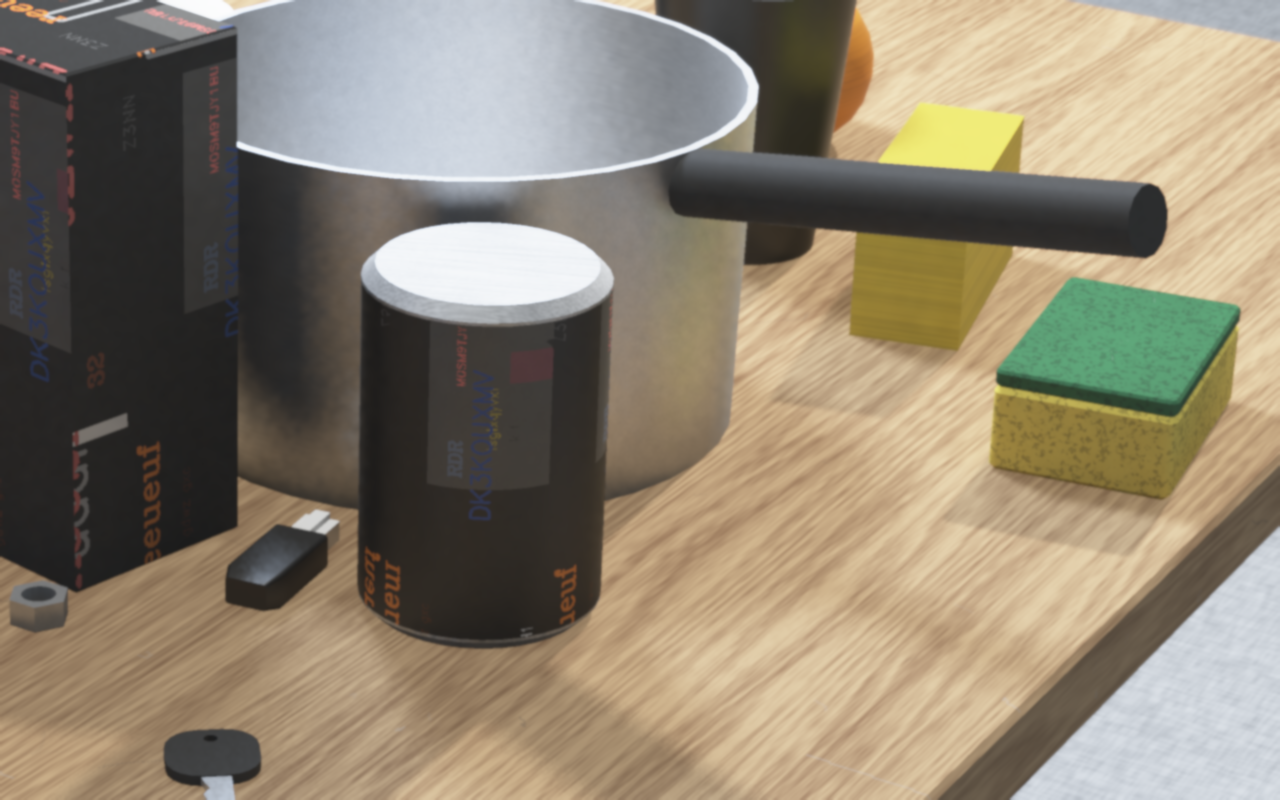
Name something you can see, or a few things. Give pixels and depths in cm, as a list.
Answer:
- nut (38,606): 113.0 cm
- key (212,760): 106.0 cm

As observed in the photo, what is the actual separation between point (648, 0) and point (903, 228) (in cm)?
59.9

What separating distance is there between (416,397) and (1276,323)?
421mm

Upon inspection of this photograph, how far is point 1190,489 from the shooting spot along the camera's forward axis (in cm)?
126.2

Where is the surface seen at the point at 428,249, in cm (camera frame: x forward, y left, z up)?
(113.0, 6.2, 4.4)

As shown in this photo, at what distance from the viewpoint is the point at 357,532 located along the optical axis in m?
1.21

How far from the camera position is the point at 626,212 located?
1.19 metres

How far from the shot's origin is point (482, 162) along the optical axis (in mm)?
1374

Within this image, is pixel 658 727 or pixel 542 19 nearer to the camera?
pixel 658 727

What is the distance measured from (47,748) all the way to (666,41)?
382 mm

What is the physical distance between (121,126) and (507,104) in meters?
0.27

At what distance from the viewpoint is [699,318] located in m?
1.24

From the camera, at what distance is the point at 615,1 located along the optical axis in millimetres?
1728

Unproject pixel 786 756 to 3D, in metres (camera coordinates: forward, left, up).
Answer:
(1.082, -0.041, -0.101)

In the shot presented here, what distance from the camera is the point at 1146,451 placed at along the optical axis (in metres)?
1.25

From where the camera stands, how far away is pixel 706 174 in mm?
1194

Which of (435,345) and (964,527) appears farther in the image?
(964,527)
